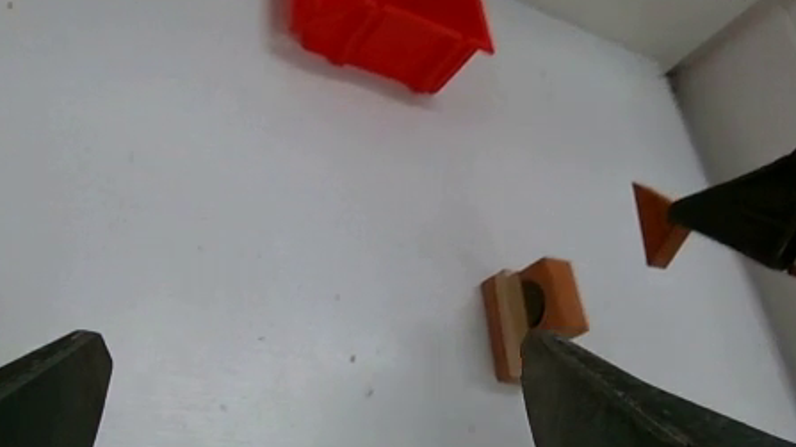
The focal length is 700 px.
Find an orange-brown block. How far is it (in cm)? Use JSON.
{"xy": [663, 239], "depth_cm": 44.1}
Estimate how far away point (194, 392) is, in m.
0.425
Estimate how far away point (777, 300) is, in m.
0.850
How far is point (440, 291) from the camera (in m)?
0.566
